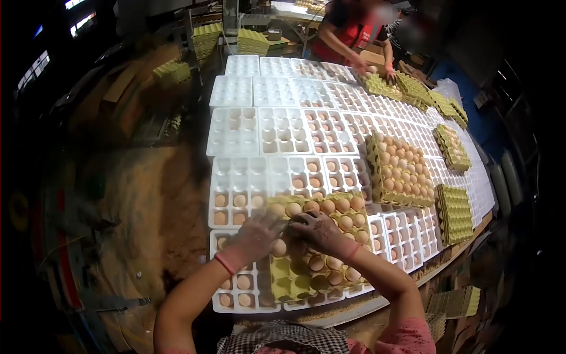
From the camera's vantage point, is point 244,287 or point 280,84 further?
point 280,84

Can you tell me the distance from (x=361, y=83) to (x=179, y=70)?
149.5cm

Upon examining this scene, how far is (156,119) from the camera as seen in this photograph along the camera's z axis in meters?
1.539

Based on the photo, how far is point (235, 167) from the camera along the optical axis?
0.590m

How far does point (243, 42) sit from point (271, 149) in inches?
33.96

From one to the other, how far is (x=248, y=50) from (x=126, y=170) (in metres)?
1.672

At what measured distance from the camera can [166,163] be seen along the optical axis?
5.008 ft

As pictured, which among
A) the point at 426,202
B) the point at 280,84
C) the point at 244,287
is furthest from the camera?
the point at 280,84

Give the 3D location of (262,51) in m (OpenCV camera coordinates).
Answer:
(-0.092, -0.860, 1.056)

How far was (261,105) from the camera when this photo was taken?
0.731 meters

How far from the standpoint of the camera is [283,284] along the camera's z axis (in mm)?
396

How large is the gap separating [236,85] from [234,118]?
0.756 feet

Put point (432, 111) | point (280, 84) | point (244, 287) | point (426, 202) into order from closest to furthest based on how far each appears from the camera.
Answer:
point (244, 287)
point (426, 202)
point (280, 84)
point (432, 111)

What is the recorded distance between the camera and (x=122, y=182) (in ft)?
4.462

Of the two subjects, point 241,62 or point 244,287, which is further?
point 241,62

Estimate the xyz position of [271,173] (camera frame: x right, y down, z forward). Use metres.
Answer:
(-0.012, -0.003, 0.587)

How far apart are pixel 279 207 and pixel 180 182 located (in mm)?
1309

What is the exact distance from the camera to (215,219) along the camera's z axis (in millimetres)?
517

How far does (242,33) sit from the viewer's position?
0.984m

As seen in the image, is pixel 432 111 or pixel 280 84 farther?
pixel 432 111

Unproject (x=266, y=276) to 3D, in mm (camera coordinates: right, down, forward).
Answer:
(-25, 280, 438)

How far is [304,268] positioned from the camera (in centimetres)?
42.1

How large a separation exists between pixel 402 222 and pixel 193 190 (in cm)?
148.7
